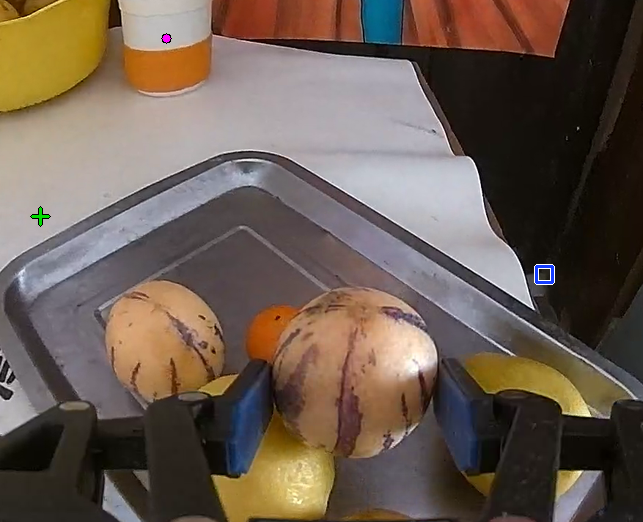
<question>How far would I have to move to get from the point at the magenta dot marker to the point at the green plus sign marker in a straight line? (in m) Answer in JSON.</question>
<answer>{"value_m": 0.182}</answer>
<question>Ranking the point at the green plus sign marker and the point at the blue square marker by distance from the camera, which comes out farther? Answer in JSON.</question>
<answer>{"value": "point at the blue square marker"}</answer>
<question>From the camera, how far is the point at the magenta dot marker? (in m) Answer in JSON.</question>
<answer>{"value_m": 0.399}</answer>
